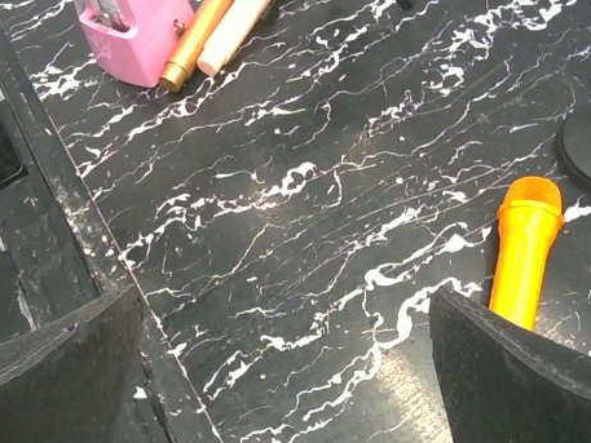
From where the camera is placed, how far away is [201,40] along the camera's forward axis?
1.863ft

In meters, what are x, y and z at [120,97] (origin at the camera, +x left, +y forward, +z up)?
(0.199, 0.577, 0.142)

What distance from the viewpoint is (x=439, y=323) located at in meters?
0.14

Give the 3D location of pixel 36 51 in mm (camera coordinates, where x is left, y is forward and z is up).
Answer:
(327, 634, 215)

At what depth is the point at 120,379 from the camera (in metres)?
0.13

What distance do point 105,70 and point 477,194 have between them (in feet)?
1.45

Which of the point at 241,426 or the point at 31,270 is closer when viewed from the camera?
the point at 241,426

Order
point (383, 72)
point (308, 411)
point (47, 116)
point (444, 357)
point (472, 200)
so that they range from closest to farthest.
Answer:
1. point (444, 357)
2. point (308, 411)
3. point (472, 200)
4. point (383, 72)
5. point (47, 116)

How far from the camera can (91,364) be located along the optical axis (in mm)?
111

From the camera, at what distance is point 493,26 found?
1.829ft

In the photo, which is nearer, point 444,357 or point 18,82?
point 444,357

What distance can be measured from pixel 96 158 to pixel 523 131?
0.43 metres

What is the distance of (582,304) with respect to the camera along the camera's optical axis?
1.329 feet

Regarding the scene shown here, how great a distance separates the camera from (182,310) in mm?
445

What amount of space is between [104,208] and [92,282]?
0.08 meters

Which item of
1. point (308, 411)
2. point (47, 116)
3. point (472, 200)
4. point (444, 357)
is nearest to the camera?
point (444, 357)

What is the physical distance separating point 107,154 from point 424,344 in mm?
374

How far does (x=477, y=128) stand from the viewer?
1.630 feet

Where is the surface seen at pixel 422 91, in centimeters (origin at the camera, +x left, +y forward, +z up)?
(-13.1, 52.7, 13.5)

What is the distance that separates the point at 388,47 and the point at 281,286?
0.30 m

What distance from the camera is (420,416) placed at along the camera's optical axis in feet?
1.25

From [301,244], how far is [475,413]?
35.2cm

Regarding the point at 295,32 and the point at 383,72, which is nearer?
the point at 383,72
